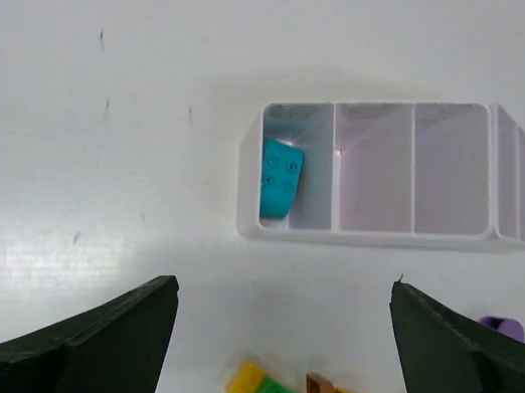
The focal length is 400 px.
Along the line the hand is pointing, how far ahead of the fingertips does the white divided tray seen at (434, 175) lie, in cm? Approx. 17 cm.
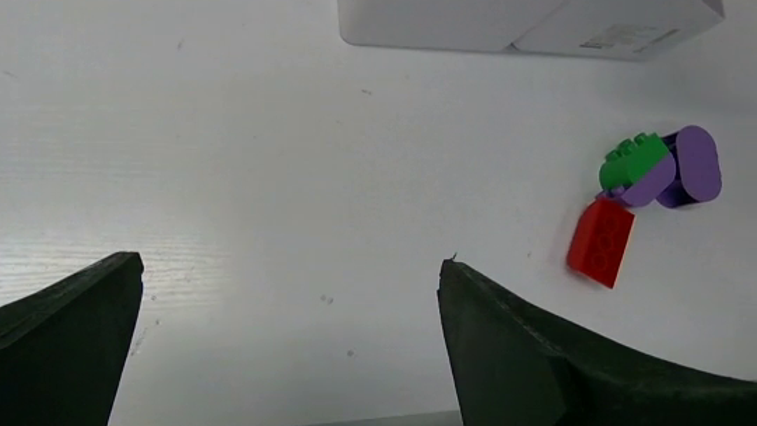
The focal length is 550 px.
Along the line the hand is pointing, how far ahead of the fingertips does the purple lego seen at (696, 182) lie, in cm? Approx. 21 cm.
